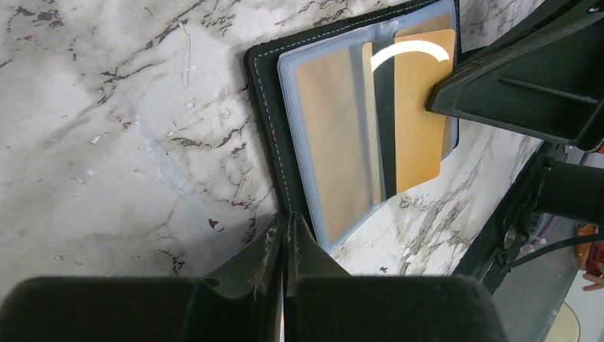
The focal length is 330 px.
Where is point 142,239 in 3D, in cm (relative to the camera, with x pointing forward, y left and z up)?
(11.4, 5.6, -2.4)

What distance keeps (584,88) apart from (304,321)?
0.204 meters

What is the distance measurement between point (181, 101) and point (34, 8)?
43mm

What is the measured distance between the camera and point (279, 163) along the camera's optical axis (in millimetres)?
138

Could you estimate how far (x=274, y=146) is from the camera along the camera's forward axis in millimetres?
135

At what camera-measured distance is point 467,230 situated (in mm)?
300

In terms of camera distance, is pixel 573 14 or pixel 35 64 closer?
pixel 35 64

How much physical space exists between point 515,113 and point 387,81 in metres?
0.076

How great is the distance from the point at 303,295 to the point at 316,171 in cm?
11.5

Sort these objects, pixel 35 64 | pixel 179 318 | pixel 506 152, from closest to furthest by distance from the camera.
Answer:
1. pixel 179 318
2. pixel 35 64
3. pixel 506 152

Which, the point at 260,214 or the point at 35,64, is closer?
the point at 35,64

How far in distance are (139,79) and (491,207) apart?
1.104 feet

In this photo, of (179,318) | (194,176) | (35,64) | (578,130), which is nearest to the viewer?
(179,318)

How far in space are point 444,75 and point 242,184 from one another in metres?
0.125

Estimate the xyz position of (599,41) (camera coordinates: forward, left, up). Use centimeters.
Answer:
(15.8, -14.3, 6.2)

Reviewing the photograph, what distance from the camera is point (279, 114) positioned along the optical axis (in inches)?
5.18

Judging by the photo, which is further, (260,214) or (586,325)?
(586,325)

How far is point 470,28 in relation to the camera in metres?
0.225

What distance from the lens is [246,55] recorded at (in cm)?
12.1

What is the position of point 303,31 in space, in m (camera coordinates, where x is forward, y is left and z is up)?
(0.136, -0.001, 0.057)

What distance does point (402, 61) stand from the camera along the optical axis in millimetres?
165

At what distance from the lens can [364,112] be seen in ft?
0.524

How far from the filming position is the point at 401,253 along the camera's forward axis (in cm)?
23.2
